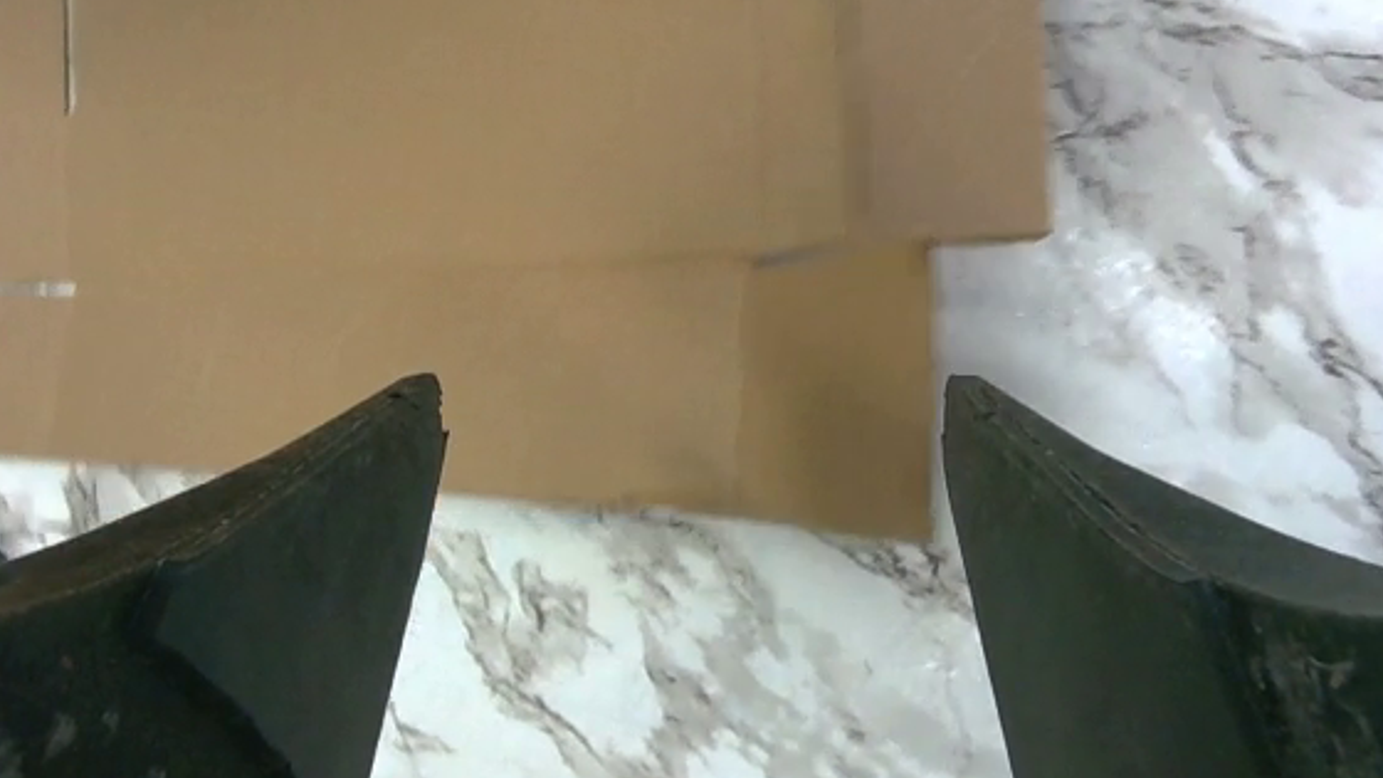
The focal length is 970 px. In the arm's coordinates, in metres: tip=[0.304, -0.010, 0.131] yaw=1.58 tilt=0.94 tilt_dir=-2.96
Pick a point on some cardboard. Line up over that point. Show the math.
Cardboard: pixel (551, 43)
Where the gripper would land: (802, 368)
Error right in the picture ≈ -0.074 m
Error up in the picture ≈ 0.095 m
Picture right, in the arm's axes = (cos(yaw), sin(yaw)) = (cos(1.58), sin(1.58)) = (-0.009, 1.000)
Picture up, in the arm's axes = (-sin(yaw), cos(yaw)) = (-1.000, -0.009)
Move = error right × picture right + error up × picture up = -0.074 × (-0.009, 1.000) + 0.095 × (-1.000, -0.009) = (-0.094, -0.075) m
New position = tip + move = (0.304, -0.010) + (-0.094, -0.075) = (0.210, -0.085) m
Length of the move = √((-0.094)² + (-0.075)²) = 0.120 m
Lined up before the move (within 0.02 m)? 0.120 ≥ 0.02, so no
